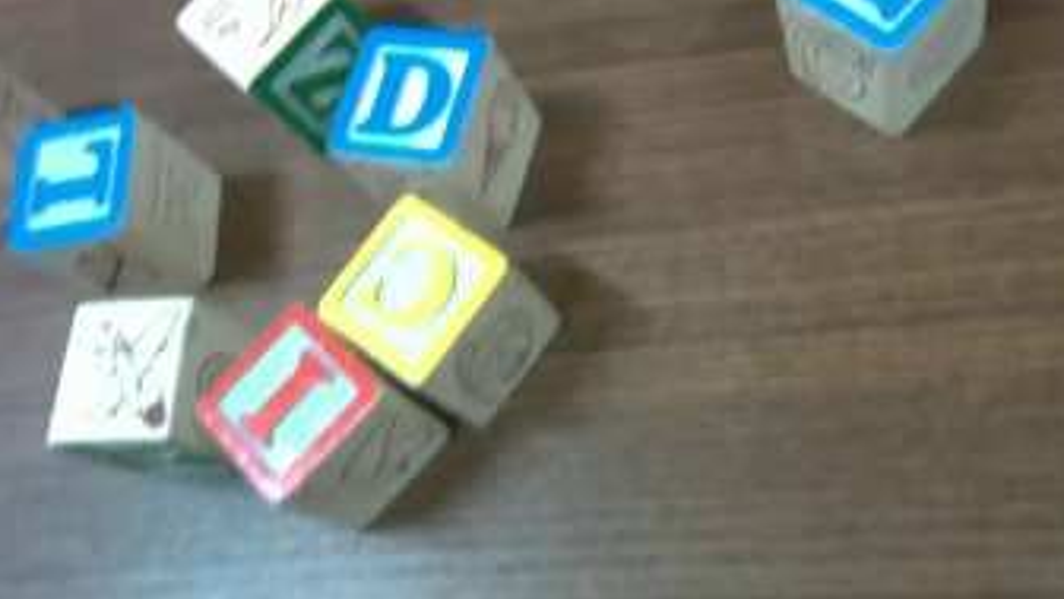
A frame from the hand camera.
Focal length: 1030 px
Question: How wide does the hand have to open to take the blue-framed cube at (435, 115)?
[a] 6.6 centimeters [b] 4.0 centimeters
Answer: [b]

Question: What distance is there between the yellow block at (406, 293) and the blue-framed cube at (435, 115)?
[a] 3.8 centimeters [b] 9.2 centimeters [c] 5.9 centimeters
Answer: [a]

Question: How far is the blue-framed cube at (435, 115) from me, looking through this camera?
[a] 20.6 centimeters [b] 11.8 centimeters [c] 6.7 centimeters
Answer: [a]

